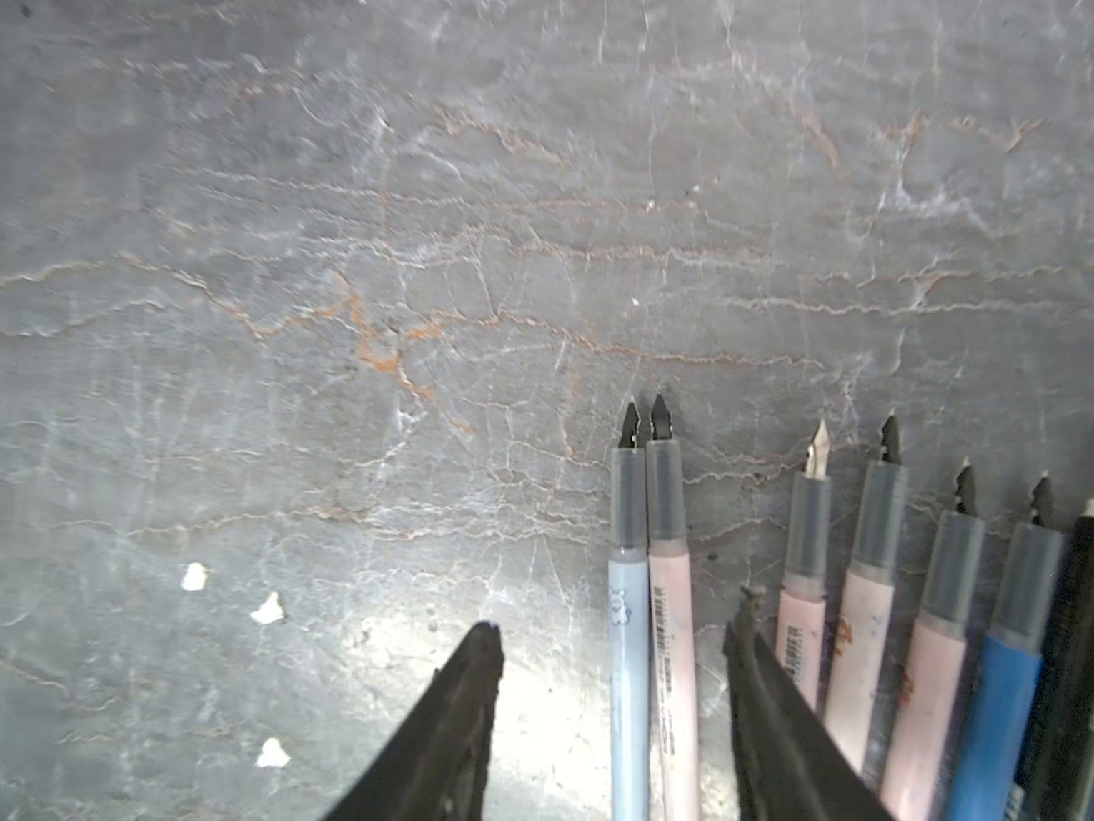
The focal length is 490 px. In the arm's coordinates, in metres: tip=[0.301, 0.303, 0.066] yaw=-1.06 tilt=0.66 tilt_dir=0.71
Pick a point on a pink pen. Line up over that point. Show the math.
Pink pen: pixel (672, 632)
Going straight down, the gripper lands at: (626, 589)
Error right in the image: about 0.013 m
Error up in the image: about -0.012 m
Image right, in the arm's axes = (cos(yaw), sin(yaw)) = (cos(-1.06), sin(-1.06)) = (0.489, -0.872)
Image up, in the arm's axes = (-sin(yaw), cos(yaw)) = (0.872, 0.489)
Move = error right * image right + error up * image up = 0.013 * (0.489, -0.872) + (-0.012) * (0.872, 0.489) = (-0.004, -0.017) m
Goal = tip + move = (0.301, 0.303) + (-0.004, -0.017) = (0.297, 0.286) m
Length of the move = sqrt((-0.004)^2 + (-0.017)^2) = 0.017 m
Lined up before moving (within 0.02 m)? 0.017 < 0.02, so yes
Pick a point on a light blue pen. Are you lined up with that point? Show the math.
Light blue pen: pixel (627, 669)
Going straight down, the gripper lands at: (626, 589)
Error right in the image: about 0.000 m
Error up in the image: about -0.021 m
Image right, in the arm's axes = (cos(yaw), sin(yaw)) = (cos(-1.06), sin(-1.06)) = (0.489, -0.872)
Image up, in the arm's axes = (-sin(yaw), cos(yaw)) = (0.872, 0.489)
Move = error right * image right + error up * image up = 0.000 * (0.489, -0.872) + (-0.021) * (0.872, 0.489) = (-0.018, -0.010) m
Goal = tip + move = (0.301, 0.303) + (-0.018, -0.010) = (0.283, 0.293) m
Length of the move = sqrt((-0.018)^2 + (-0.010)^2) = 0.021 m
Lined up (within 0.02 m)? 0.021 >= 0.02, so no
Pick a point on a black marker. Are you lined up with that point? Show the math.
Black marker: pixel (1092, 632)
Going straight down, the gripper lands at: (626, 589)
Error right in the image: about 0.119 m
Error up in the image: about -0.007 m
Image right, in the arm's axes = (cos(yaw), sin(yaw)) = (cos(-1.06), sin(-1.06)) = (0.489, -0.872)
Image up, in the arm's axes = (-sin(yaw), cos(yaw)) = (0.872, 0.489)
Move = error right * image right + error up * image up = 0.119 * (0.489, -0.872) + (-0.007) * (0.872, 0.489) = (0.052, -0.107) m
Goal = tip + move = (0.301, 0.303) + (0.052, -0.107) = (0.353, 0.196) m
Length of the move = sqrt(0.052^2 + (-0.107)^2) = 0.119 m
Lined up (within 0.02 m)? 0.119 >= 0.02, so no
